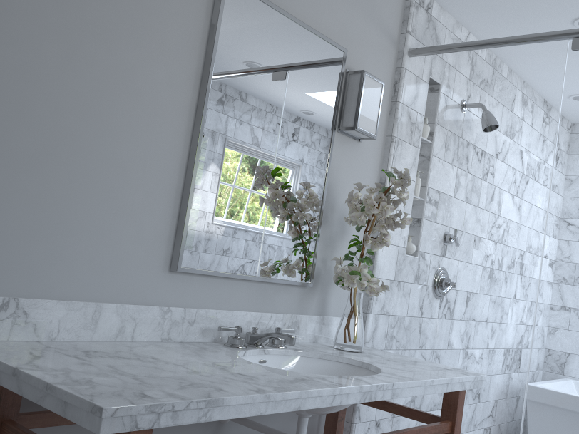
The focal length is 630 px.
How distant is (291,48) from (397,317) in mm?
3602

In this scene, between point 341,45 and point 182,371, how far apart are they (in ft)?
5.19

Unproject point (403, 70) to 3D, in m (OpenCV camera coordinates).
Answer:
(0.53, -0.67, 2.90)

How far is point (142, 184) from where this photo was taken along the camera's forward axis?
1.90 metres

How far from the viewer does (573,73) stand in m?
6.65

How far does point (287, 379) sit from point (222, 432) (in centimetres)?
71

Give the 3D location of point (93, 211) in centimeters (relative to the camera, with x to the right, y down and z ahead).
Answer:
(-55, -2, 179)

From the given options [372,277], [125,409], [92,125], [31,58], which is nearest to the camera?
[125,409]

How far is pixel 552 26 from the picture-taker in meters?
3.14

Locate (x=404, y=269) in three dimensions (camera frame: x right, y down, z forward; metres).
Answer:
(1.04, 0.47, 5.70)

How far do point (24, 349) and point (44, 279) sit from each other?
0.73 feet

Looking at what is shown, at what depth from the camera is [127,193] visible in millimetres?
1869

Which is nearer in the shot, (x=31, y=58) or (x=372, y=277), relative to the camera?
(x=31, y=58)

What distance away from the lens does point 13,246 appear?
1.62 m

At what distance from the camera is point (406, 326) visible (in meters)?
5.44

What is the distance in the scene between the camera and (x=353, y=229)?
274 cm

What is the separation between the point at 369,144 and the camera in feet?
9.17

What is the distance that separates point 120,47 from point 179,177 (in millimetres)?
426

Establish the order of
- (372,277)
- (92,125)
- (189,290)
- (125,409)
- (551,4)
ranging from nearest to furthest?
(125,409) → (92,125) → (189,290) → (372,277) → (551,4)

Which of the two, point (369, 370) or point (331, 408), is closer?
point (331, 408)

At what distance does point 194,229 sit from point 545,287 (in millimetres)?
5218

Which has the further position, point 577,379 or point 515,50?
point 515,50

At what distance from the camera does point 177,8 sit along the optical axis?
1.96m
